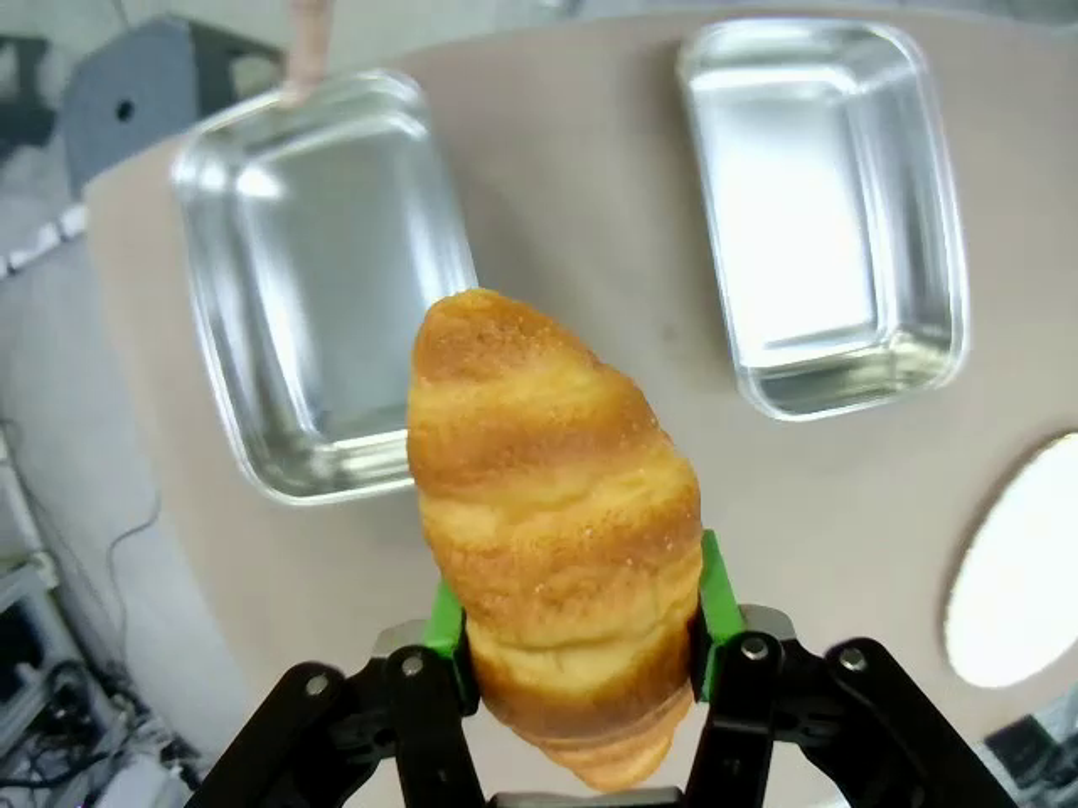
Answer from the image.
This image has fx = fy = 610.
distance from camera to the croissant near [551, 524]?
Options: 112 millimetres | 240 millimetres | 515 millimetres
112 millimetres
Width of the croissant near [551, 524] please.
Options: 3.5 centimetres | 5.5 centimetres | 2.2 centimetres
5.5 centimetres
